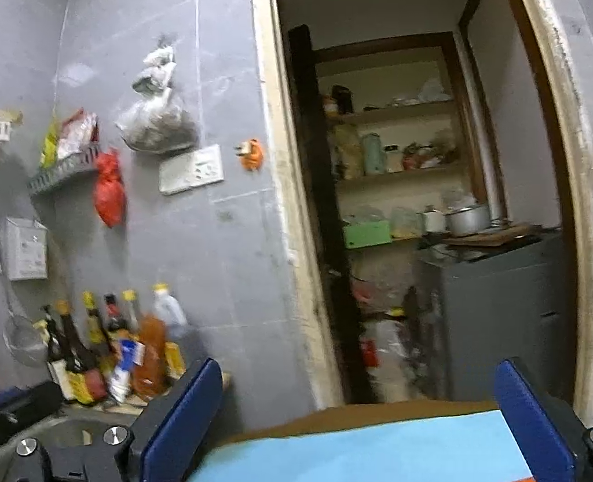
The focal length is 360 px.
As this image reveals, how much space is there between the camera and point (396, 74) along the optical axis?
1.984 m

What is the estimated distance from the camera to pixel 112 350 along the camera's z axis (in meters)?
0.853

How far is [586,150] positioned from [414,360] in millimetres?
1333

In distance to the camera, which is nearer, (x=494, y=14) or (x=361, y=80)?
(x=494, y=14)

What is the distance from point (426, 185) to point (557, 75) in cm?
138.2

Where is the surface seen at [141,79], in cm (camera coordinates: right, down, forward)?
(-38.7, -38.8, 74.2)

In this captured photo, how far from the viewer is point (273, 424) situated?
0.843m

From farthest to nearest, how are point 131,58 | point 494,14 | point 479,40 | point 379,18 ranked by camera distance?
1. point 379,18
2. point 479,40
3. point 494,14
4. point 131,58

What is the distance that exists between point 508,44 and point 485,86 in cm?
44.3

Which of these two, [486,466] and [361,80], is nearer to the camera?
[486,466]

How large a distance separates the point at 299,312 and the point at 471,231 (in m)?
0.894

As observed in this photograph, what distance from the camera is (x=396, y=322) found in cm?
175.0

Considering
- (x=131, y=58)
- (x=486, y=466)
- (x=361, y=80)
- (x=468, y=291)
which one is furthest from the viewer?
(x=361, y=80)

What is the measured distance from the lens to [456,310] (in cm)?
105.0

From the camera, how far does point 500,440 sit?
359mm

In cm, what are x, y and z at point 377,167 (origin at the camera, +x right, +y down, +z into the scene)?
(45.4, -42.4, 198.1)

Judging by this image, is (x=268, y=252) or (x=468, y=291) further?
(x=468, y=291)

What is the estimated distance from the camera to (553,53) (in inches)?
24.34

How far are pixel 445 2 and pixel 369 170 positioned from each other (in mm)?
1079

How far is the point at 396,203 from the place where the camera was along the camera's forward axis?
204.7cm

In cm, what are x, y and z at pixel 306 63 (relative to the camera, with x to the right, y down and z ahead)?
(2.1, -86.1, 158.3)

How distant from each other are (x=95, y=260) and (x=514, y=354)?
1.396m

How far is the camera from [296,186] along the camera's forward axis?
80.2 cm
